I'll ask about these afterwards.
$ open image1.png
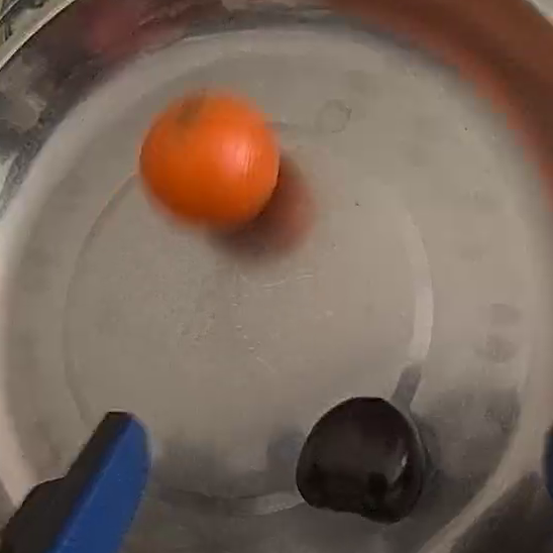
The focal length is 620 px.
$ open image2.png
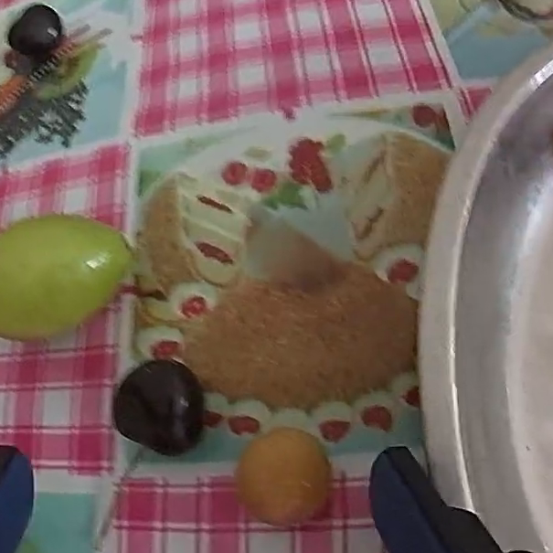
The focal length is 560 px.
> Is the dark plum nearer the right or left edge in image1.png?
right
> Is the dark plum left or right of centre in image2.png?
left
